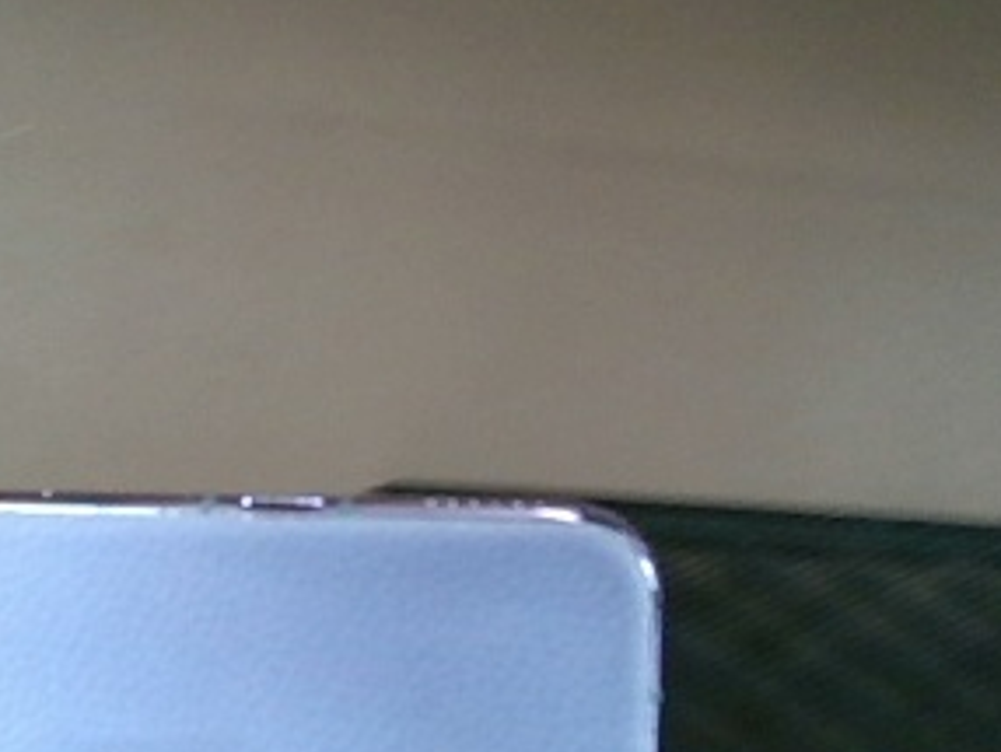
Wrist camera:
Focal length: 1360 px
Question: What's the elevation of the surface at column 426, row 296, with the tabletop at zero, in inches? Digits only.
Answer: 0.0

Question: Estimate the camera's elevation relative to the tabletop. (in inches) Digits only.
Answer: 13.9

